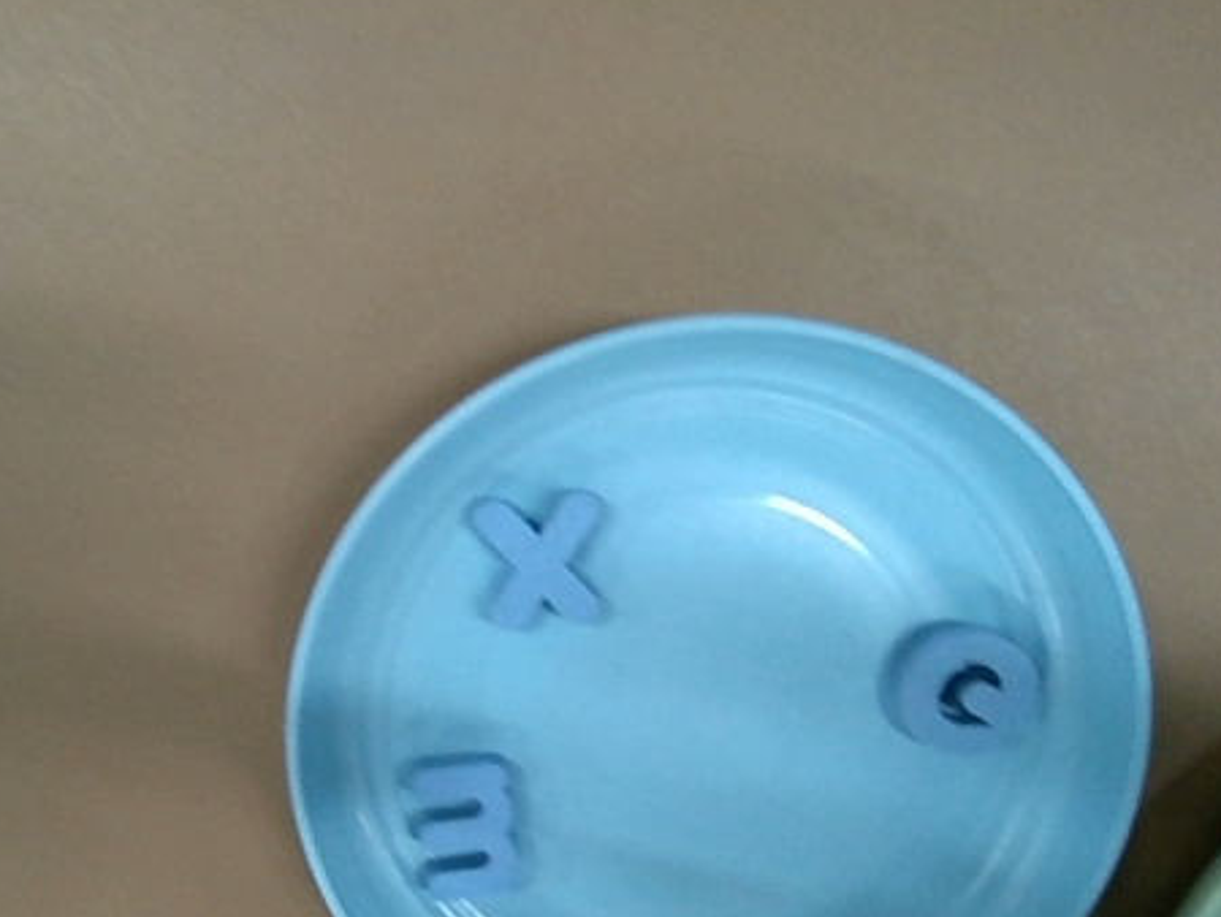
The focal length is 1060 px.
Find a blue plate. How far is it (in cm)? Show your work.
Pixel: (728, 633)
Edge pixels: (292, 770), (1146, 647)
Size in pixels = sqrt((1146 - 292)^2 + (770 - 647)^2) = 863 px
Real size ≈ 19.4 cm
Distance = focal length * real size / size in pixels = 1060 * 19.4 / 863 = 23.8 cm
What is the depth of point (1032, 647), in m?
0.25
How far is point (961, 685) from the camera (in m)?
0.25
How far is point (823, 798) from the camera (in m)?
0.27
